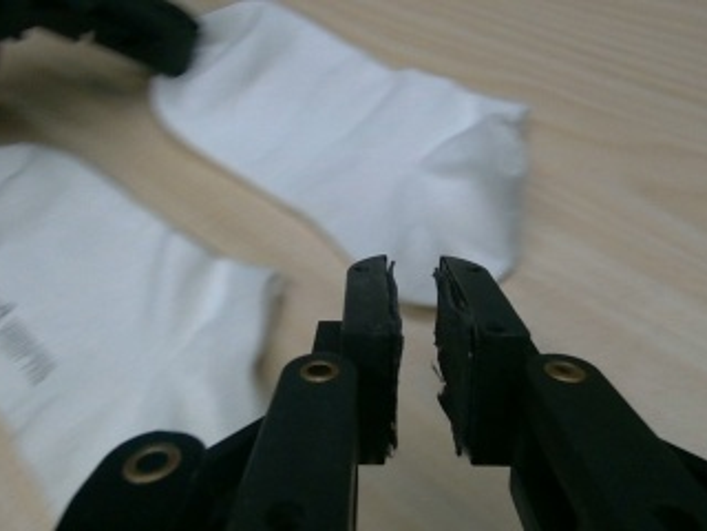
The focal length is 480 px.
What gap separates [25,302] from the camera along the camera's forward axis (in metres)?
0.175

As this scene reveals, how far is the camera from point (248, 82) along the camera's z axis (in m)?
0.216

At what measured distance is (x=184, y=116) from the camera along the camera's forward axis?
21.1cm

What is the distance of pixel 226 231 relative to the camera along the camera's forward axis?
17.9cm

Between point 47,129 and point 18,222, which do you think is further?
point 47,129

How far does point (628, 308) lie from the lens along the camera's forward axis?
0.476ft

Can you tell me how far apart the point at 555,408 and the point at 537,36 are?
0.200 m

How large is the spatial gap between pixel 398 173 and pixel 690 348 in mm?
111

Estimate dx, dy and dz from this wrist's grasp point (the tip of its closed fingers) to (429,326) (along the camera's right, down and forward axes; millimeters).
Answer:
(11, 13, 38)

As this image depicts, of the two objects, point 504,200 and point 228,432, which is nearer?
point 228,432

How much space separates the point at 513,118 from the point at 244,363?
0.448 feet

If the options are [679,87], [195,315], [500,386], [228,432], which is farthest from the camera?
[679,87]

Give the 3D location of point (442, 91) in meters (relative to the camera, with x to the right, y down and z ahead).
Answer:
(0.038, -0.072, 0.199)

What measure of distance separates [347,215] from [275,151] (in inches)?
1.77

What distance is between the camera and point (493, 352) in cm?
7.0

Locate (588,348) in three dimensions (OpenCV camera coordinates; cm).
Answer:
(7.1, 2.5, 14.1)

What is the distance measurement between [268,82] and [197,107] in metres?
0.033

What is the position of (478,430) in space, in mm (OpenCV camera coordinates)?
(19, 25, 71)

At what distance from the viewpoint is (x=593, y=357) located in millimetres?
140

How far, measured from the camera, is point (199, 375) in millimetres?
153

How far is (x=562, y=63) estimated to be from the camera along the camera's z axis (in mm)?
199

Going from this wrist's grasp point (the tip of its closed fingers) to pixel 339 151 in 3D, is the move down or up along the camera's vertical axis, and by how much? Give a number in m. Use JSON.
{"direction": "up", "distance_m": 0.051}

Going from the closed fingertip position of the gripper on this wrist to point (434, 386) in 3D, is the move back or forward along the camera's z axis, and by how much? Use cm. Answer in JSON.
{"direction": "forward", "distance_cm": 3.0}

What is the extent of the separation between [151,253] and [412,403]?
0.108m

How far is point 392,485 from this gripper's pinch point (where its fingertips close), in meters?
0.057

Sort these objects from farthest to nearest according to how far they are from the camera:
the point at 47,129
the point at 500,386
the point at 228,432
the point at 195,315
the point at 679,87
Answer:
the point at 47,129
the point at 679,87
the point at 195,315
the point at 228,432
the point at 500,386
